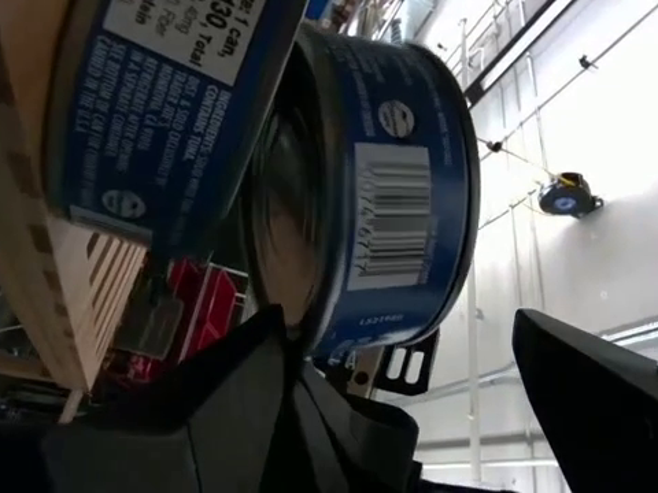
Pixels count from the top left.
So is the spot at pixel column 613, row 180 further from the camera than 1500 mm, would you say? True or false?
true

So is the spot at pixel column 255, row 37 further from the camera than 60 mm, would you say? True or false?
true

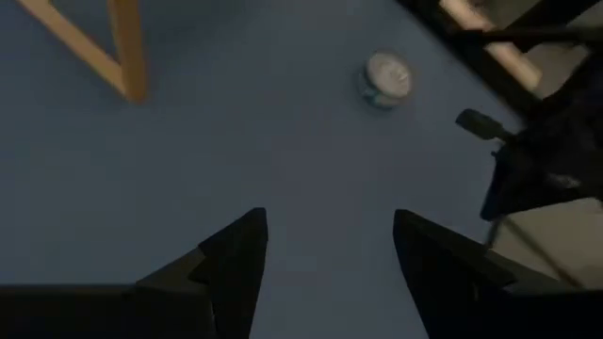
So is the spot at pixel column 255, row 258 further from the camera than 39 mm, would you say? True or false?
true

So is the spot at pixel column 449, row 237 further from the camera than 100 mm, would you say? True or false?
false

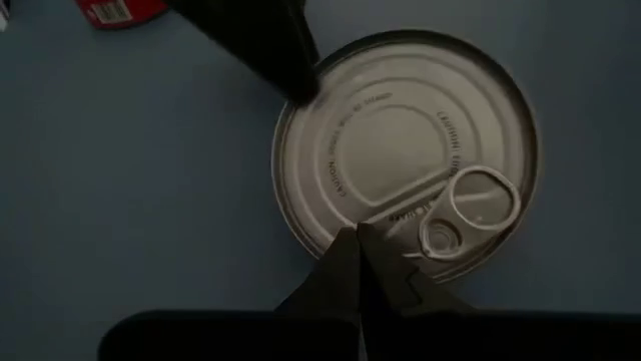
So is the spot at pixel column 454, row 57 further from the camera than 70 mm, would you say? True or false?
true

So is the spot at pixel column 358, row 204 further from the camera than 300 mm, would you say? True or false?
false

